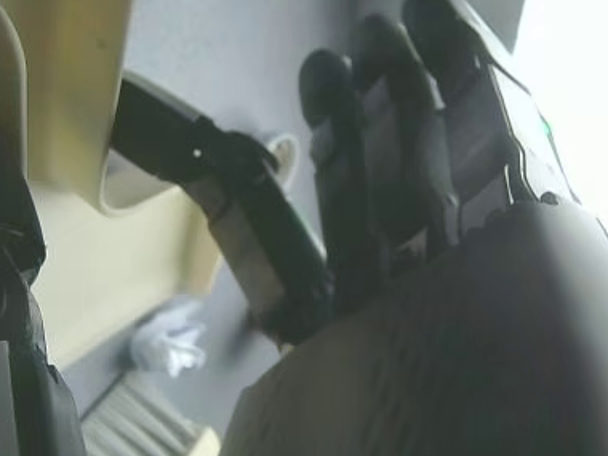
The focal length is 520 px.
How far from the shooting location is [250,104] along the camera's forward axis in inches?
10.88

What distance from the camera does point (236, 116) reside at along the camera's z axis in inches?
10.62

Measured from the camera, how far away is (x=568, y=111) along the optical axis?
31.9cm

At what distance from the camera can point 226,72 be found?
24.9cm

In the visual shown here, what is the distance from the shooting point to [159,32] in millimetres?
204

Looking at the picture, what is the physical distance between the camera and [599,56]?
0.931 ft
